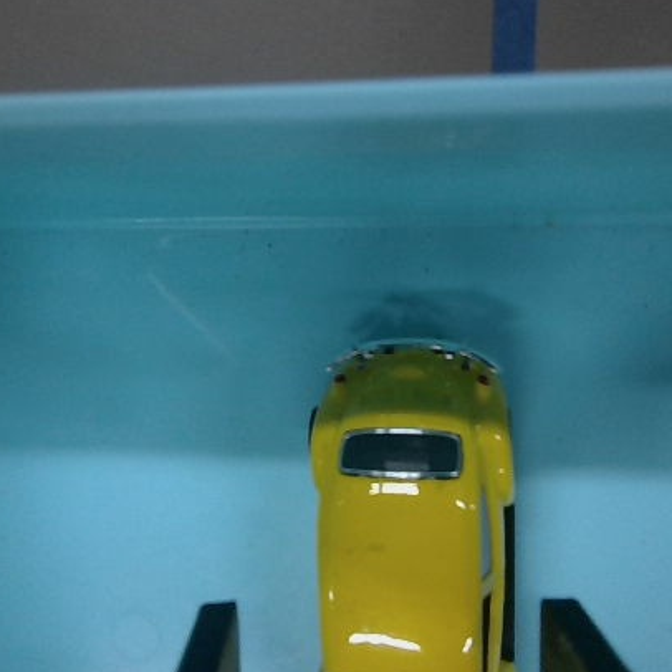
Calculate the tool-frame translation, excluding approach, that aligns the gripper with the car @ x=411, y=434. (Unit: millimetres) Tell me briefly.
Shift 5 mm to the right and 41 mm up.

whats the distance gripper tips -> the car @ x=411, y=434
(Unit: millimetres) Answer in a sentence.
Measured at the fingertips, my distance to the car @ x=411, y=434 is 43 mm.

